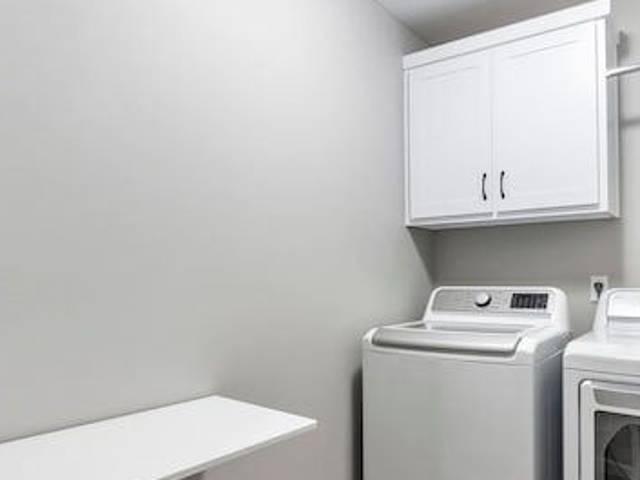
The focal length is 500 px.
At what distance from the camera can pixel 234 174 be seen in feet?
5.37

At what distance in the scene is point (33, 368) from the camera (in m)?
1.16

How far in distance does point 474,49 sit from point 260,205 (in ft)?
4.00

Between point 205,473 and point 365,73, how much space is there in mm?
1685

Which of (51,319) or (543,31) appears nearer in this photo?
(51,319)

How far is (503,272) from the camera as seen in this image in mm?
2410

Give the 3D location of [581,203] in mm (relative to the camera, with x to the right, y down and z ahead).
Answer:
(1033, -141, 1896)

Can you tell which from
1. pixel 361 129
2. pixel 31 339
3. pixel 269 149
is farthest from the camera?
pixel 361 129

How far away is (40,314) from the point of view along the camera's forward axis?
3.89 feet

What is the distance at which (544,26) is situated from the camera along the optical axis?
2004 mm

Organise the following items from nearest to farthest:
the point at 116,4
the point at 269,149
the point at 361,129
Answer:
the point at 116,4 < the point at 269,149 < the point at 361,129

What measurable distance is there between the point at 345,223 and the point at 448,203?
1.74 feet

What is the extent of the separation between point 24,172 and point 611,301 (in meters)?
1.95

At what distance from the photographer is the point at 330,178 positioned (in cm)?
200

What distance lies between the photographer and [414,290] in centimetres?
246

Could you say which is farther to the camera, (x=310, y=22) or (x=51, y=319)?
(x=310, y=22)

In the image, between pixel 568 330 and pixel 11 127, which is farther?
pixel 568 330

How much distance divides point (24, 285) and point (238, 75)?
896 mm

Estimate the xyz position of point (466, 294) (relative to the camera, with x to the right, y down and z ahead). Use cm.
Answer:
(68, 25, 223)

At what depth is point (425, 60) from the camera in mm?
2362

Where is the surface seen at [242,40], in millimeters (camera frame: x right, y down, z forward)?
(-237, -629, 1697)

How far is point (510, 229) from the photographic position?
2.40 m

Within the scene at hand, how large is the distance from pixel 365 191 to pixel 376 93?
46 centimetres
